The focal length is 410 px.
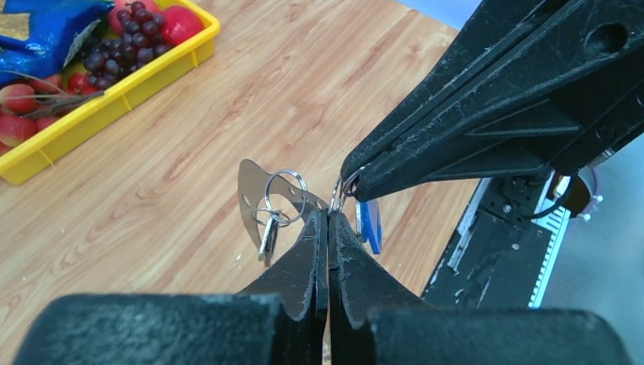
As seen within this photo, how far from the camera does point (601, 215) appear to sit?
0.57 metres

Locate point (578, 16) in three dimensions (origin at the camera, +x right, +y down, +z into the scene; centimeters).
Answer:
(6.6, -4.3, 10.0)

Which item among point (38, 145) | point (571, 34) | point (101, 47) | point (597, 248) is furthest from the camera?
point (101, 47)

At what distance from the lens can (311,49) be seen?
69.9 centimetres

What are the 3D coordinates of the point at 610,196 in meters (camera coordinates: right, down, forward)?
(0.430, 0.020, 0.591)

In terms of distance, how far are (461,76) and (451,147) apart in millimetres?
22

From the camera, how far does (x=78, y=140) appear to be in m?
0.55

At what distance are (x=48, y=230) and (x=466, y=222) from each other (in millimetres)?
536

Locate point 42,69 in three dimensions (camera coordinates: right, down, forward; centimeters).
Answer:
(-36.0, -14.6, 52.4)

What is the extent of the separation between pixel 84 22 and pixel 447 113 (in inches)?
24.47

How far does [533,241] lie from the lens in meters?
0.54

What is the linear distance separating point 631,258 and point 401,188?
577 mm

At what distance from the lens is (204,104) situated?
0.62m

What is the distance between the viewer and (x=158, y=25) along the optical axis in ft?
1.91

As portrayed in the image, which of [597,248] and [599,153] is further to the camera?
[597,248]

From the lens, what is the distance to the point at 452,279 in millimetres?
509

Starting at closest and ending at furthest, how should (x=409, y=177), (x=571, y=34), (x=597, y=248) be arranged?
(x=571, y=34), (x=409, y=177), (x=597, y=248)

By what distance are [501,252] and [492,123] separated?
0.46 meters

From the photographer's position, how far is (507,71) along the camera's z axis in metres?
0.11

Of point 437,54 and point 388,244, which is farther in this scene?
point 437,54

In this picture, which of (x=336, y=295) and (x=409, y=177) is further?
(x=409, y=177)

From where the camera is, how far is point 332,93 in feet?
2.13

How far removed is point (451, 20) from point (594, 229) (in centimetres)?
49.4
